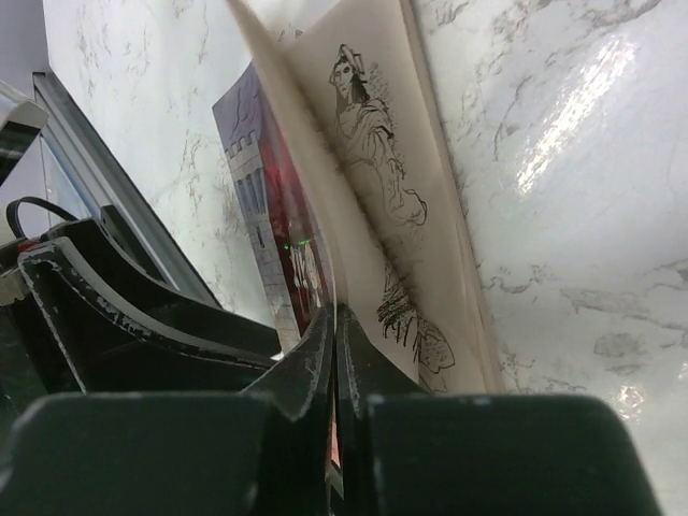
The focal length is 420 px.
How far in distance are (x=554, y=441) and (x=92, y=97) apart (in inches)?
16.94

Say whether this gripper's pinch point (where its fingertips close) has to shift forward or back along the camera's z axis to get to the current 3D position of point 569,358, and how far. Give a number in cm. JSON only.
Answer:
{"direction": "back", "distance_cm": 1.9}

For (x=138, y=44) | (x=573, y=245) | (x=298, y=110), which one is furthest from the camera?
(x=138, y=44)

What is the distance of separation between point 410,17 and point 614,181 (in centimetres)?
8.1

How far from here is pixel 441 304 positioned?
0.470 feet

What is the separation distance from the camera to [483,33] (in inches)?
4.83

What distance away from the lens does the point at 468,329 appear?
5.53 inches

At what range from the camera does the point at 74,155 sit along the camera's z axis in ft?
1.443

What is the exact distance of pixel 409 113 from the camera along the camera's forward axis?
13.7cm

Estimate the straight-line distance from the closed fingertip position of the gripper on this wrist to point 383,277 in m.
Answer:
0.022

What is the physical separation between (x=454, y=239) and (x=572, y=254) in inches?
1.35

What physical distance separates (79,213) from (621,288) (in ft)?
1.704

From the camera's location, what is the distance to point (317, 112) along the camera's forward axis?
16.4 centimetres

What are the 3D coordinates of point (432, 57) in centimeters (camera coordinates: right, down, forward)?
(2.9, -6.5, 13.6)

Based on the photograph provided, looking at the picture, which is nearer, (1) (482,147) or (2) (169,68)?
(1) (482,147)

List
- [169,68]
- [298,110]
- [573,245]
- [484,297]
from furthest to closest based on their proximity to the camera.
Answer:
[169,68] → [298,110] → [484,297] → [573,245]

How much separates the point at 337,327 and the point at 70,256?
0.277 feet

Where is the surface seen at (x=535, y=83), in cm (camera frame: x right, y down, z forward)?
(5.4, -4.9, 11.6)

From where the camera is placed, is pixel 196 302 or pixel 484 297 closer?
pixel 484 297

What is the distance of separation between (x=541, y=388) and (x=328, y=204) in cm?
9.6

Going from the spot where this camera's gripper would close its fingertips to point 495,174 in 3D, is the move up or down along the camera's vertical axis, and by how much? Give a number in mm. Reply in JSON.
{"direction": "up", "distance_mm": 47}

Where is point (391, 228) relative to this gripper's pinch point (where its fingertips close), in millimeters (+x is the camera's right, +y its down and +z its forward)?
(20, -32, 0)

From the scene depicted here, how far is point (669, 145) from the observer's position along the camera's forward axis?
0.100 meters

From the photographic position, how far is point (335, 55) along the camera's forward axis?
156 mm

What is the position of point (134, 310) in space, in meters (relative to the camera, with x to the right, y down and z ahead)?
(-0.071, 0.017, 0.142)

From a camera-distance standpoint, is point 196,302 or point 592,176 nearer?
point 592,176

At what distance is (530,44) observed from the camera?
0.115 metres
